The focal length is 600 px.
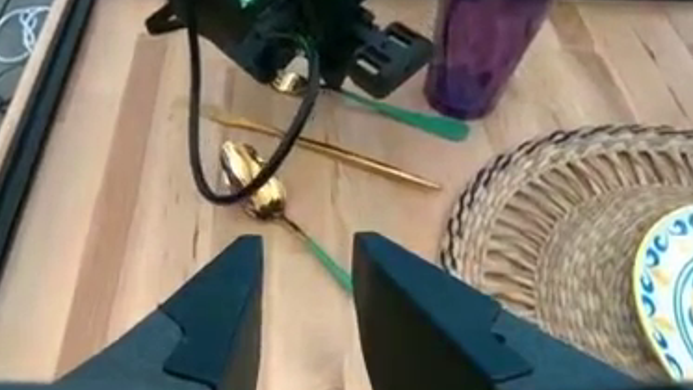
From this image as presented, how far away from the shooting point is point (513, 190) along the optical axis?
48.6 cm

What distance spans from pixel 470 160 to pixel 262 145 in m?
0.168

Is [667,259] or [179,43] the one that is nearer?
[667,259]

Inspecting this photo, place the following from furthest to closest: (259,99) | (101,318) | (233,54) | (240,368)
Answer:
1. (259,99)
2. (233,54)
3. (101,318)
4. (240,368)

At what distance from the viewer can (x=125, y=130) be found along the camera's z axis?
0.475 meters

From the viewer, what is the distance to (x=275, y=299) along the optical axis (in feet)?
1.319

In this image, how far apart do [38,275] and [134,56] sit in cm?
23.7

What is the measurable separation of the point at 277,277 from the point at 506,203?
18.5 cm

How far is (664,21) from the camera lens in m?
0.660

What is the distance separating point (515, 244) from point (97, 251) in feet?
0.971

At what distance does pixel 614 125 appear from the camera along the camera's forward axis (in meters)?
0.550

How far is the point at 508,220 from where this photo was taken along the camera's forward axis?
18.35 inches

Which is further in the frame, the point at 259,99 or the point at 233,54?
the point at 259,99

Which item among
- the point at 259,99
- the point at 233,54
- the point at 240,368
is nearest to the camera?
the point at 240,368

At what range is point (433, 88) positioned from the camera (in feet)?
1.731

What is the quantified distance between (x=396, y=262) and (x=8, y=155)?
0.431m

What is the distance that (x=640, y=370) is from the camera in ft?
1.328

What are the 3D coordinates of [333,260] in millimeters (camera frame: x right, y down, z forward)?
(-11, 46, 427)

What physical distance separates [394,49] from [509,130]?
0.499 feet

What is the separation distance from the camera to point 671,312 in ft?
1.374

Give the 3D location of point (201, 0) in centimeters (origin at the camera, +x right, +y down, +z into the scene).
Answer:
(-8.6, -11.5, 34.2)

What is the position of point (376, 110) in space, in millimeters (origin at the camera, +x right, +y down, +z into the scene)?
(24, -73, 528)
